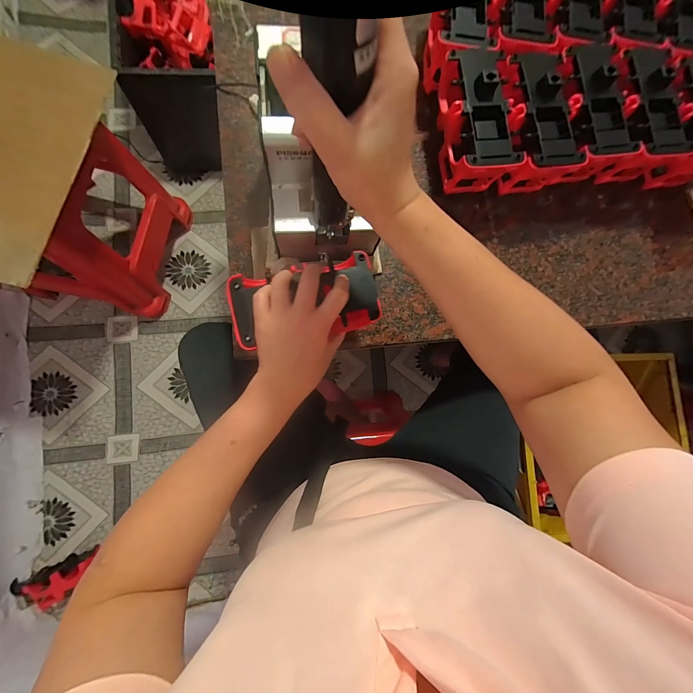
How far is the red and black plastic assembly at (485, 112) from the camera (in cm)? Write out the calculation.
Opposite edges: (469, 49), (482, 190)
Physical span ≈ 18.5 cm
Apparent span = sqrt((482 - 469)^2 + (190 - 49)^2) = 142 px
Focal length ≈ 310 px
Distance from the camera = focal length * physical span / apparent span = 310 * 18.5 / 142 = 40.4 cm
